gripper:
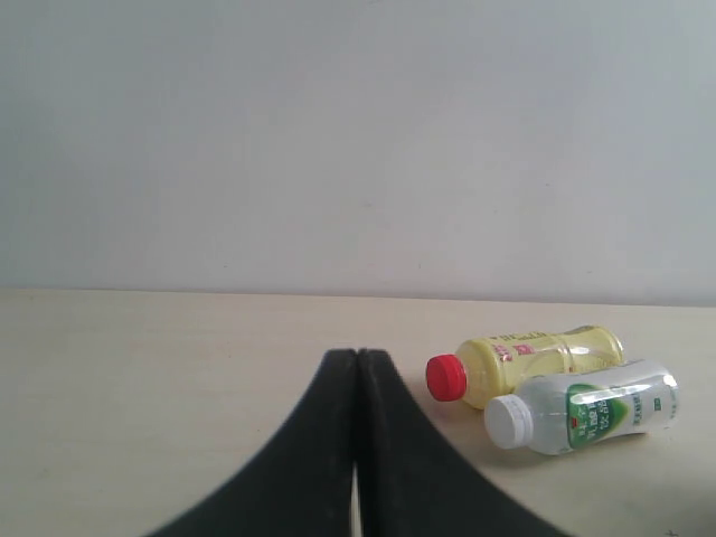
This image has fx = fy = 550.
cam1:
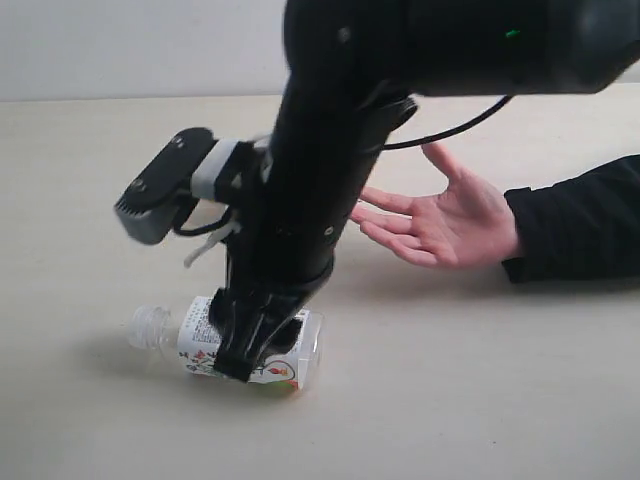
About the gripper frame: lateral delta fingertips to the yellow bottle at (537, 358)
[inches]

6.5 inches right

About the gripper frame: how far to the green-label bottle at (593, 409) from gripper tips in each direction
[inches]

7.4 inches right, 8.2 inches down, 10.6 inches forward

